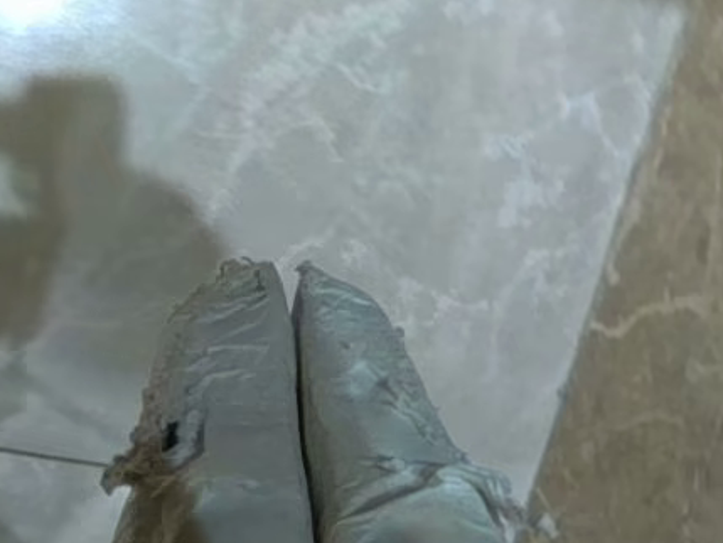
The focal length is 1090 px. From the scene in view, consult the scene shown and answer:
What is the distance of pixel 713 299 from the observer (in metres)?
0.610

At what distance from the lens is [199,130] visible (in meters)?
0.635

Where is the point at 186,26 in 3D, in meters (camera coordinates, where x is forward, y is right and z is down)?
(0.622, -0.103, -0.141)

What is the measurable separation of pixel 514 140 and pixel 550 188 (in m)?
0.039

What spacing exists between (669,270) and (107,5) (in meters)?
0.353

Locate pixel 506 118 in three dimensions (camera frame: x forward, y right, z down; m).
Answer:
(0.688, 0.083, -0.092)

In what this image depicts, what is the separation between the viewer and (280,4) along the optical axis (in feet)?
2.085

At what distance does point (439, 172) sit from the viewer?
0.683 m

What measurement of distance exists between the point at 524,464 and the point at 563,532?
0.057 m

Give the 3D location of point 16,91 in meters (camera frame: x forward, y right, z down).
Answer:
(0.600, -0.197, -0.103)

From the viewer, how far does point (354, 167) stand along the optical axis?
667 millimetres

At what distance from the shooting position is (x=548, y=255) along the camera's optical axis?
2.344ft

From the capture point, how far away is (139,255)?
639mm

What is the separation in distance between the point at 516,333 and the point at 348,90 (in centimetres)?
19.3

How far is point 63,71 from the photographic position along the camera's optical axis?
1.987 ft

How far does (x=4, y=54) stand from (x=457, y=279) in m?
0.307

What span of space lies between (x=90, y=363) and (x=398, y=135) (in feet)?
0.761

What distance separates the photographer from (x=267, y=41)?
0.638 meters
